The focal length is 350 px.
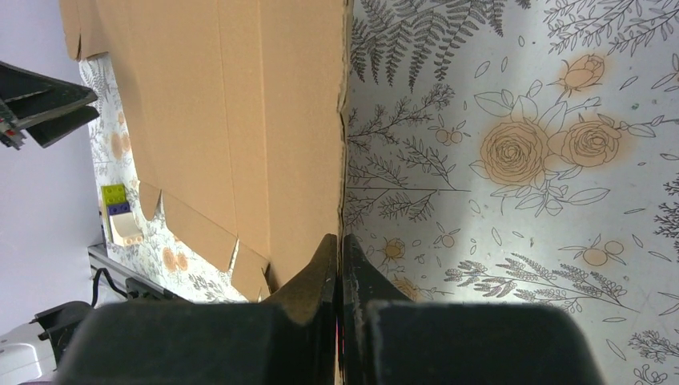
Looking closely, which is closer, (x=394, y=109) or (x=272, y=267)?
(x=394, y=109)

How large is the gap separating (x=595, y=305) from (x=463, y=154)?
0.122 meters

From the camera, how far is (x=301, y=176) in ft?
0.854

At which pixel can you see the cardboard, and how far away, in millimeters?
(225,120), 335 millimeters

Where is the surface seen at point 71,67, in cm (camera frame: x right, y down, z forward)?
(-53.9, -25.6, 68.1)

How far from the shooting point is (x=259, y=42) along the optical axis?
0.272 m

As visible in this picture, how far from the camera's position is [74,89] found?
0.379 m

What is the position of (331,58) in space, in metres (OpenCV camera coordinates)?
(-0.007, -0.083, 0.208)

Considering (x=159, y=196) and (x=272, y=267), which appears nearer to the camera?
(x=272, y=267)

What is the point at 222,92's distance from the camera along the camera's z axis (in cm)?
32.7

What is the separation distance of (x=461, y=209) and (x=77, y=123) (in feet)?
1.606

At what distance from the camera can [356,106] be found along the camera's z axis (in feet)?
0.931

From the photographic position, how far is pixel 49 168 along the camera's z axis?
681mm

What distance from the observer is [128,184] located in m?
0.572

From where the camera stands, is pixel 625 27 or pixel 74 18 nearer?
pixel 625 27

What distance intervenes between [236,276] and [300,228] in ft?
0.544

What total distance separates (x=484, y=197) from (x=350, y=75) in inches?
5.60

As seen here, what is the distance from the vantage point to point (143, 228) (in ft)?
1.860
